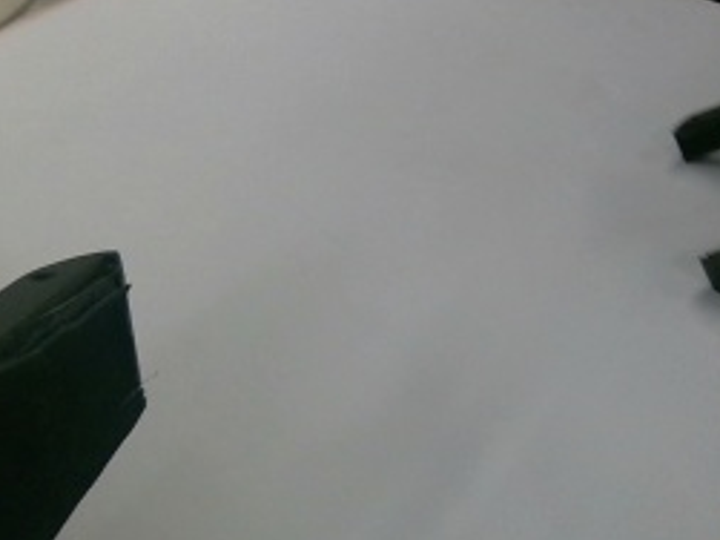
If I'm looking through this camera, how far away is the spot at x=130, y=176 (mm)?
336 millimetres
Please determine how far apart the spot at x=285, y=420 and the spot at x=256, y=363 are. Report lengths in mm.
29 millimetres
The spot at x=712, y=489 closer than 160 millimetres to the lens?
nope
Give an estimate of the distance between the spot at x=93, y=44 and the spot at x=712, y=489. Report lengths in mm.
425 millimetres
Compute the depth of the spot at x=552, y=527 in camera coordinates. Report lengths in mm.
210 millimetres
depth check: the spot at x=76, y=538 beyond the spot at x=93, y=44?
nope
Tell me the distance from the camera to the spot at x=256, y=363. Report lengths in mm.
259 millimetres
